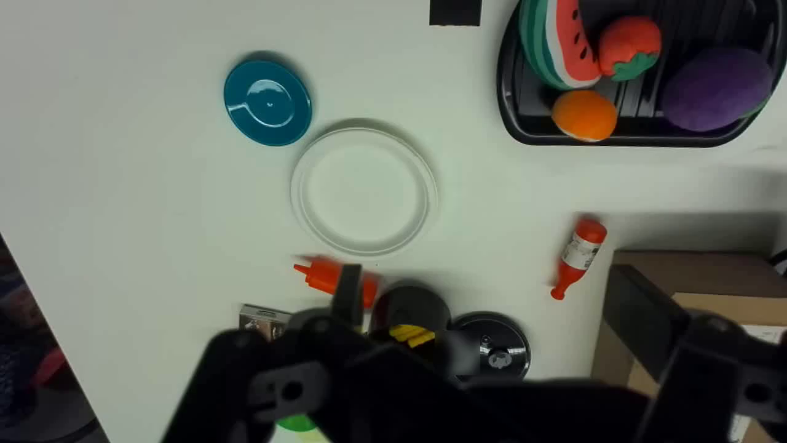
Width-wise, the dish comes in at 9.9 centimeters.
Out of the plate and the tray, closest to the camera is the tray.
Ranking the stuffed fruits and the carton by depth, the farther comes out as the carton.
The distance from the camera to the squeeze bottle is 59.1 centimeters.
